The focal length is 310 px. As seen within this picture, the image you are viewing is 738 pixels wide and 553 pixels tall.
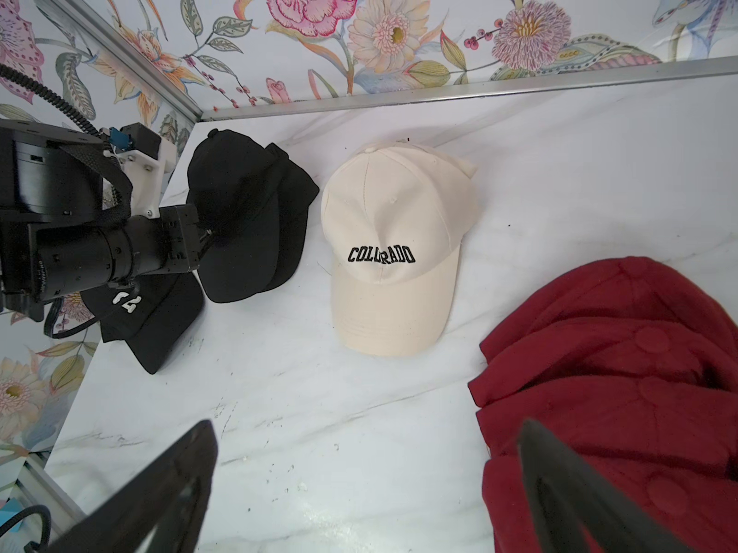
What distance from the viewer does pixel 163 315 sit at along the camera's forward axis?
0.516 meters

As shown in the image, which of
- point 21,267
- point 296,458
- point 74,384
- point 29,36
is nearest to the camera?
point 21,267

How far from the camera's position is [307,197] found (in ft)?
1.601

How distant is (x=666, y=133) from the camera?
1.103 feet

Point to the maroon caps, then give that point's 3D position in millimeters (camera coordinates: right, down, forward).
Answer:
(628,406), at (158, 74, 193)

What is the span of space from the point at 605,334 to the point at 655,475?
7.6 centimetres

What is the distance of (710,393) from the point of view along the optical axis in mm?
184

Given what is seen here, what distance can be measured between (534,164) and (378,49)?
11.45 inches

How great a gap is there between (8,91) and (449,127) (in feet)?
2.331

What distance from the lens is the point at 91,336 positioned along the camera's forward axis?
64.8 centimetres

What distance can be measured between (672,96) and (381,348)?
0.421 meters

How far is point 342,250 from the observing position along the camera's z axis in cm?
38.5

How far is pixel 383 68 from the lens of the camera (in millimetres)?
500

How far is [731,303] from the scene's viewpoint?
281 millimetres

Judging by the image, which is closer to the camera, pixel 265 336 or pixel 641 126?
pixel 641 126

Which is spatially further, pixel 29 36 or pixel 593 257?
pixel 29 36

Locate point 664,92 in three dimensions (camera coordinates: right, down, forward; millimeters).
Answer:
(336, -195, 348)

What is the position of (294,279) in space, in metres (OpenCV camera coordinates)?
(-0.113, 0.004, 0.468)
